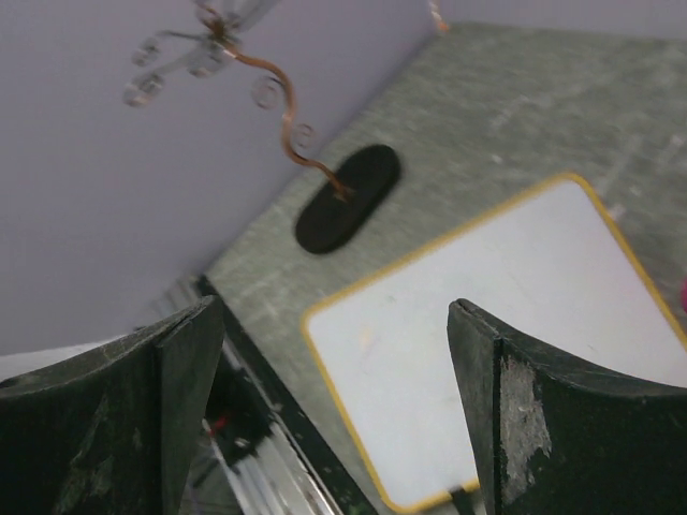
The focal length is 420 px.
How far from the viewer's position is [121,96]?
2.009ft

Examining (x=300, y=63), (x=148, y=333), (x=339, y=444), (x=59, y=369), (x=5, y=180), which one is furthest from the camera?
(x=300, y=63)

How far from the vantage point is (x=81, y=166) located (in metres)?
0.622

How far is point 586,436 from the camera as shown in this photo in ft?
0.215

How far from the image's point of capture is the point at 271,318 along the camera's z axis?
2.097 ft

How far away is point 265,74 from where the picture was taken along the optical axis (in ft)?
2.369

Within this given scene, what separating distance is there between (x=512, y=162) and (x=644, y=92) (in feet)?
0.604

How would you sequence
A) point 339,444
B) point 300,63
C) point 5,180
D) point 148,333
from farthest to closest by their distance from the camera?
point 300,63 > point 5,180 > point 339,444 > point 148,333

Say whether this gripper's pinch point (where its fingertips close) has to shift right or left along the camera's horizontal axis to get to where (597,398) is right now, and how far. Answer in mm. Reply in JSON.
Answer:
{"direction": "right", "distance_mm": 40}

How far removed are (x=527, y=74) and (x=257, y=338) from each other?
1.938 ft

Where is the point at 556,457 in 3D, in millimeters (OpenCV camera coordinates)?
(37, 36, 74)

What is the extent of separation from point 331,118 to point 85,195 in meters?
0.454

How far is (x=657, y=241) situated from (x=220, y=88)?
2.123 ft

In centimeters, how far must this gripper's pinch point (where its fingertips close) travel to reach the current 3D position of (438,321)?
26.0

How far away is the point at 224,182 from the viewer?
2.523ft

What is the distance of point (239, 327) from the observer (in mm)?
662

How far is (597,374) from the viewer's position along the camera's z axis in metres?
0.080

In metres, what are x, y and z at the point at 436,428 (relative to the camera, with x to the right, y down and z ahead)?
(0.078, 0.160, 0.386)

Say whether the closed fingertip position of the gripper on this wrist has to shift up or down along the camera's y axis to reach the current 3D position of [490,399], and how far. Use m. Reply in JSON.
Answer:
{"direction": "down", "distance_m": 0.020}

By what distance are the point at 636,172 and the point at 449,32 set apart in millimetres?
504

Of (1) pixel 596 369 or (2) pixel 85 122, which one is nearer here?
(1) pixel 596 369

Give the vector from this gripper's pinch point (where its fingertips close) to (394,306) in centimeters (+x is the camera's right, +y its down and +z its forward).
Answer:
(4.4, 3.2, 25.3)

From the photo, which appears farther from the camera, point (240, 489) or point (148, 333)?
point (240, 489)

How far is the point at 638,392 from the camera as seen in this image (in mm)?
64

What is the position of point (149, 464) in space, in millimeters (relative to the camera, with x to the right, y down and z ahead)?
(-44, 46, 91)

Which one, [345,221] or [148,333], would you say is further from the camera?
[345,221]
